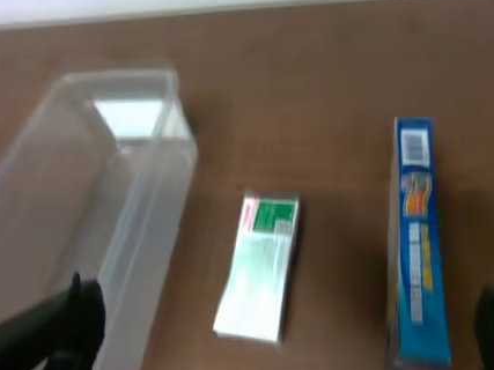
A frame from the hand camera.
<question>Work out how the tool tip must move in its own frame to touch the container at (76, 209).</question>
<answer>Left 21.9 centimetres, down 12.1 centimetres and forward 26.1 centimetres</answer>
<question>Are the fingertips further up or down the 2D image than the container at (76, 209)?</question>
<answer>Down</answer>
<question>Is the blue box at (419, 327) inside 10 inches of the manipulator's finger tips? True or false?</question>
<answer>True</answer>
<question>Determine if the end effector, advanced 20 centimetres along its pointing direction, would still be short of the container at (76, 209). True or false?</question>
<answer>True</answer>
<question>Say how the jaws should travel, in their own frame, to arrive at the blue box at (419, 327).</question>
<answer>Right 6.9 centimetres, down 8.5 centimetres and forward 7.5 centimetres</answer>
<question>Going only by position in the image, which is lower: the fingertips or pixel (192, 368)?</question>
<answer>Pixel (192, 368)</answer>
